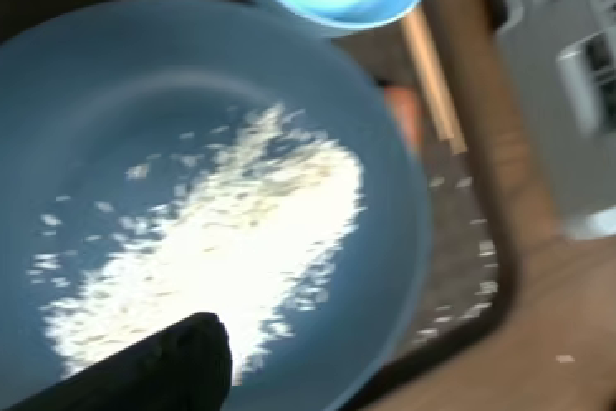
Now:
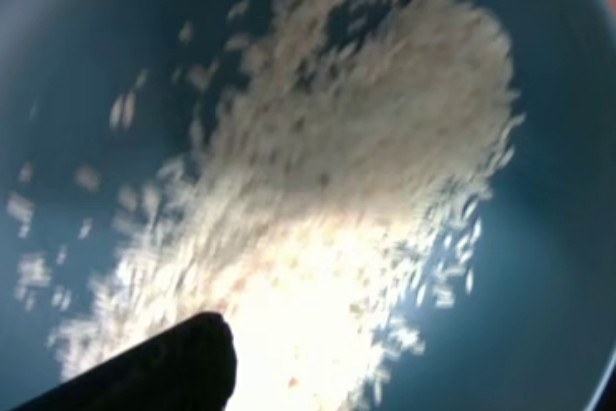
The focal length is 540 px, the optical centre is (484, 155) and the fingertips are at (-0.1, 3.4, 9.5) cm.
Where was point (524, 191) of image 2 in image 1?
[360, 246]
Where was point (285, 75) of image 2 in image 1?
[239, 167]
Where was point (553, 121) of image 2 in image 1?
[381, 209]
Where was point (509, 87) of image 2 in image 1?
[359, 191]
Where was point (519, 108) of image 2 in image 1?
[363, 203]
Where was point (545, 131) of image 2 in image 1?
[375, 215]
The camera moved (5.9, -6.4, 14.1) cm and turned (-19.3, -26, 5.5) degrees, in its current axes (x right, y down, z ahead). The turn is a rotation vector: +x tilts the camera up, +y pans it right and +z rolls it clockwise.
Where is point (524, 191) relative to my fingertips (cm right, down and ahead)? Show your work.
In image 1: (360, 246)
Lens distortion: small
With the camera's turn undone = (360, 246) rotated by (19.3, 26, -5.5) degrees = (612, 59)
Shift in y = 59 - 191 = -132 px
Pixels from centre = 59 - 155 = -96 px
Depth = (focal length * move down - pixels from centre * move ahead) / shift = (540 * (-6.4) - (-96) * 14.1) / (-132) = (-3456 - (-1353.6)) / (-132) = -2102.4 / (-132) = 15.9 cm
Right of the camera = (x - centre x) * depth / focal length = (524 - 484) * 15.9 / 540 = 1.2 cm
Down from the camera = (y - centre y) * depth / focal length = (191 - 155) * 15.9 / 540 = 1.1 cm
Offset = (right, down, depth) - fingertips = (1.2, 1.1, 15.9) - (-0.1, 3.4, 9.5) = (1.3, -2.3, 6.4) cm
Would the fingertips close on that exact spot? no
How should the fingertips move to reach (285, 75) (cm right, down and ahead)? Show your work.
In image 1: (239, 167)
Lens distortion: small
With the camera's turn undone = (239, 167) rotated by (19.3, 26, -5.5) degrees = (490, -5)
Shift in x = 490 - 285 = 205 px
Pixels from centre = 490 - 484 = 6 px
Depth = (focal length * move right - pixels from centre * move ahead) / shift = (540 * 5.9 - 6 * 14.1) / 205 = (3186 - 84.6) / 205 = 3101.4 / 205 = 15.1 cm
Right of the camera = (x - centre x) * depth / focal length = (285 - 484) * 15.1 / 540 = -5.6 cm
Down from the camera = (y - centre y) * depth / focal length = (75 - 155) * 15.1 / 540 = -2.2 cm
Offset = (right, down, depth) - fingertips = (-5.6, -2.2, 15.1) - (-0.1, 3.4, 9.5) = (-5.5, -5.6, 5.6) cm
Would the fingertips close on that exact spot? no
